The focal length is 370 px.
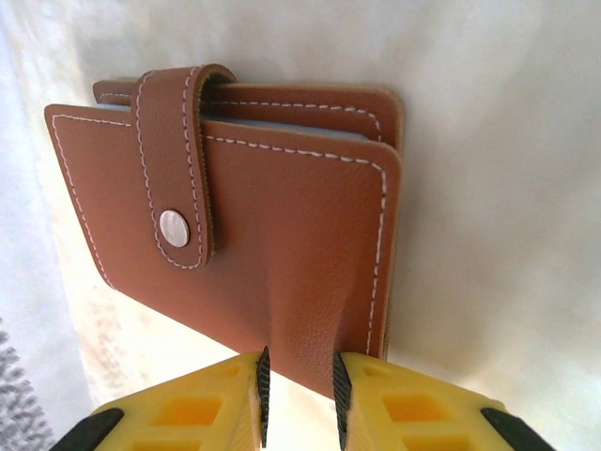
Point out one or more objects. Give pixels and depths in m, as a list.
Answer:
- reddish-brown stitched leather card holder (282, 216): 0.070 m

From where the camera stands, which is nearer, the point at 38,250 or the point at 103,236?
the point at 103,236

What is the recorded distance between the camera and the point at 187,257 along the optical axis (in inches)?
3.30

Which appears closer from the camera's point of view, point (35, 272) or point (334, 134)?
point (334, 134)

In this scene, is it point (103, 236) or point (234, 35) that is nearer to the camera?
point (234, 35)

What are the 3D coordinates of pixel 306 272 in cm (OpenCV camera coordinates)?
(0.1, 0.8, 7.3)

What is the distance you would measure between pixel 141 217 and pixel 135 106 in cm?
3.1

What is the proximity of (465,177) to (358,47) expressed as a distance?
3.1 centimetres

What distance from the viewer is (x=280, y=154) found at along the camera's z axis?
63 mm

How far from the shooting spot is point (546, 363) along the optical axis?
72 mm

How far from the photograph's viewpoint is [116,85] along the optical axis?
0.097 meters

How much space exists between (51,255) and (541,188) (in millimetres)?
311

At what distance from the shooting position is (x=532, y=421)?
0.080 m

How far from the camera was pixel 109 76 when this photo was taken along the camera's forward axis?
0.121 metres

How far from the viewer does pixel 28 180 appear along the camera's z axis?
0.227m

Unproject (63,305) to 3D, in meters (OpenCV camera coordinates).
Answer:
(-0.203, 0.065, 0.313)

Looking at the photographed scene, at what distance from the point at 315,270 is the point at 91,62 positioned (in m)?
0.111

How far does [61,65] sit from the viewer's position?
137 mm
